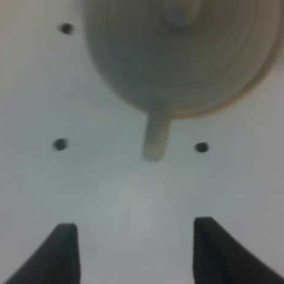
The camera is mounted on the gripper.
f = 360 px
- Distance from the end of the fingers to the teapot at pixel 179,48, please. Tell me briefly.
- The teapot at pixel 179,48 sits 13.2 cm from the gripper's fingertips.
